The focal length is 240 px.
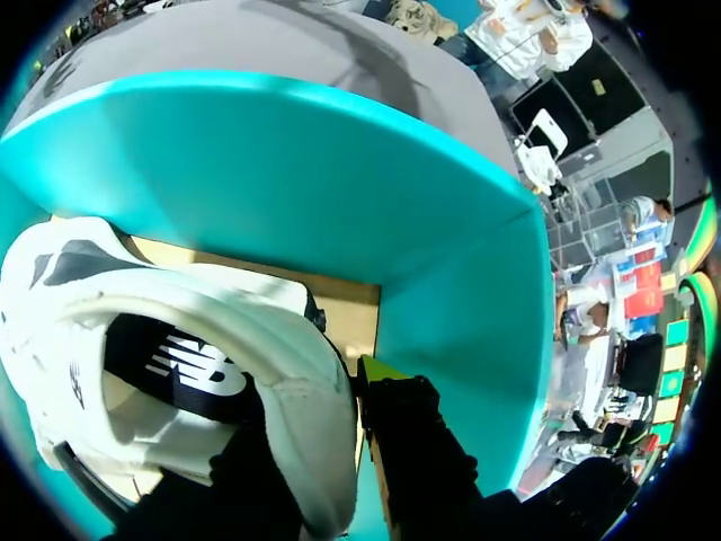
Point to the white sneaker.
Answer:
(169, 361)

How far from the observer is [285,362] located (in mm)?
72

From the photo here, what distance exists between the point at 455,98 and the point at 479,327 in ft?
1.40

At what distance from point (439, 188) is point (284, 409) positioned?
0.09m

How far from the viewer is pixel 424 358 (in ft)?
0.40

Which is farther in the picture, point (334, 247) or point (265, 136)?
point (334, 247)

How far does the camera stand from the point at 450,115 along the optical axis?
0.964 feet

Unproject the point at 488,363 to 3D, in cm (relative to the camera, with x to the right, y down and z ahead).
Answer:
(5.5, 3.8, 8.0)

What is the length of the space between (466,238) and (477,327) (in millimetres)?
40

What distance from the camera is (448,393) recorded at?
3.78 inches

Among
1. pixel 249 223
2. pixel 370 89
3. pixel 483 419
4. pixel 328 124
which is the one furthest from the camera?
pixel 370 89

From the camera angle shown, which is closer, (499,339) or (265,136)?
(265,136)

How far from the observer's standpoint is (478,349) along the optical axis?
0.09 meters

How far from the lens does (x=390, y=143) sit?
5.5 cm

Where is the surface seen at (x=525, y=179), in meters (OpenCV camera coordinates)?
(1.386, -0.718, 1.439)

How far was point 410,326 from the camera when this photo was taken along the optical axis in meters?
0.14

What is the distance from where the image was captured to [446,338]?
0.354 ft

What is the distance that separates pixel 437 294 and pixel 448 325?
0.02 m
